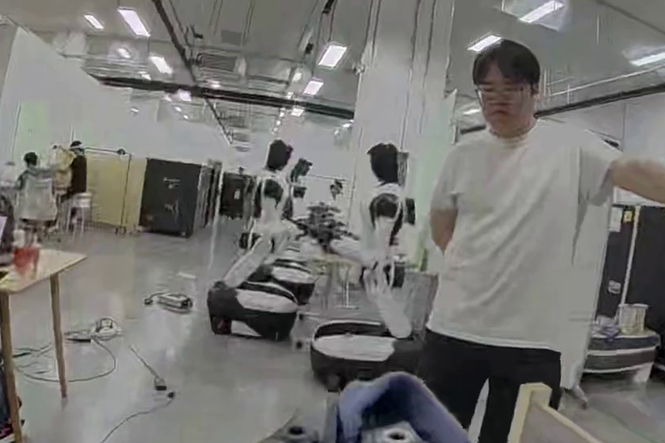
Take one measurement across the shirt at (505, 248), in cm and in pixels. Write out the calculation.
Actual size ≈ 67.8 cm
Edges: (478, 342), (543, 121)
Apparent size = √((543 - 478)² + (342 - 121)²) = 230 px
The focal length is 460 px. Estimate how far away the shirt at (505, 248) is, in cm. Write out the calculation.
Depth = focal length × actual size / apparent size = 460 × 67.8 / 230 = 135.6 cm
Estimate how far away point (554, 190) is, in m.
1.22
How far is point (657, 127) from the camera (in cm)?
599.6
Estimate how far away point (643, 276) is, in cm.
350.0
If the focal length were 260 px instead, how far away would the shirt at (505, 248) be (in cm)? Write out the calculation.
Depth = focal length × actual size / apparent size = 260 × 67.8 / 230 = 76.6 cm
